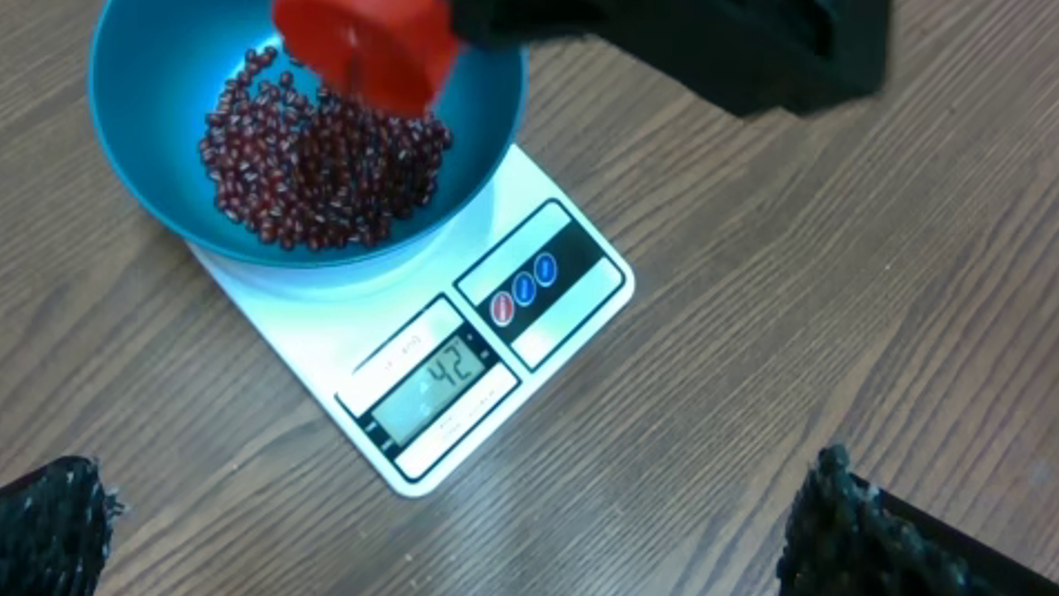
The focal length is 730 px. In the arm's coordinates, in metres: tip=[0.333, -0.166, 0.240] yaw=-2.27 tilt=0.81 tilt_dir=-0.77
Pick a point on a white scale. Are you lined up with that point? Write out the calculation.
White scale: pixel (421, 334)
Going straight down, the gripper lands at: (420, 504)
Error right in the image ≈ -0.001 m
Error up in the image ≈ 0.073 m
Image right, in the arm's axes = (cos(yaw), sin(yaw)) = (cos(-2.27), sin(-2.27)) = (-0.644, -0.765)
Image up, in the arm's axes = (-sin(yaw), cos(yaw)) = (0.765, -0.644)
Move = error right · image right + error up · image up = -0.001 · (-0.644, -0.765) + 0.073 · (0.765, -0.644) = (0.056, -0.046) m
Goal = tip + move = (0.333, -0.166) + (0.056, -0.046) = (0.389, -0.212) m
Length of the move = √(0.056² + (-0.046)²) = 0.072 m
Lined up (within 0.02 m)? 0.072 ≥ 0.02, so no
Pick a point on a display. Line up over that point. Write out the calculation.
Display: pixel (450, 368)
Going straight down, the gripper lands at: (420, 504)
Error right in the image ≈ 0.012 m
Error up in the image ≈ 0.059 m
Image right, in the arm's axes = (cos(yaw), sin(yaw)) = (cos(-2.27), sin(-2.27)) = (-0.644, -0.765)
Image up, in the arm's axes = (-sin(yaw), cos(yaw)) = (0.765, -0.644)
Move = error right · image right + error up · image up = 0.012 · (-0.644, -0.765) + 0.059 · (0.765, -0.644) = (0.037, -0.047) m
Goal = tip + move = (0.333, -0.166) + (0.037, -0.047) = (0.370, -0.213) m
Length of the move = √(0.037² + (-0.047)²) = 0.060 m
Lined up already (within 0.02 m)? 0.060 ≥ 0.02, so no
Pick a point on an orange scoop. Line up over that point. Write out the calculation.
Orange scoop: pixel (357, 5)
Going straight down, the gripper lands at: (420, 504)
Error right in the image ≈ -0.027 m
Error up in the image ≈ 0.144 m
Image right, in the arm's axes = (cos(yaw), sin(yaw)) = (cos(-2.27), sin(-2.27)) = (-0.644, -0.765)
Image up, in the arm's axes = (-sin(yaw), cos(yaw)) = (0.765, -0.644)
Move = error right · image right + error up · image up = -0.027 · (-0.644, -0.765) + 0.144 · (0.765, -0.644) = (0.128, -0.072) m
Goal = tip + move = (0.333, -0.166) + (0.128, -0.072) = (0.461, -0.238) m
Length of the move = √(0.128² + (-0.072)²) = 0.147 m
Lined up already (within 0.02 m)? 0.147 ≥ 0.02, so no
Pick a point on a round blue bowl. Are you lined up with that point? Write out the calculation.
Round blue bowl: pixel (183, 21)
Going straight down, the gripper lands at: (420, 504)
Error right in the image ≈ -0.111 m
Error up in the image ≈ 0.198 m
Image right, in the arm's axes = (cos(yaw), sin(yaw)) = (cos(-2.27), sin(-2.27)) = (-0.644, -0.765)
Image up, in the arm's axes = (-sin(yaw), cos(yaw)) = (0.765, -0.644)
Move = error right · image right + error up · image up = -0.111 · (-0.644, -0.765) + 0.198 · (0.765, -0.644) = (0.223, -0.043) m
Goal = tip + move = (0.333, -0.166) + (0.223, -0.043) = (0.556, -0.209) m
Length of the move = √(0.223² + (-0.043)²) = 0.227 m
Lined up (within 0.02 m)? 0.227 ≥ 0.02, so no
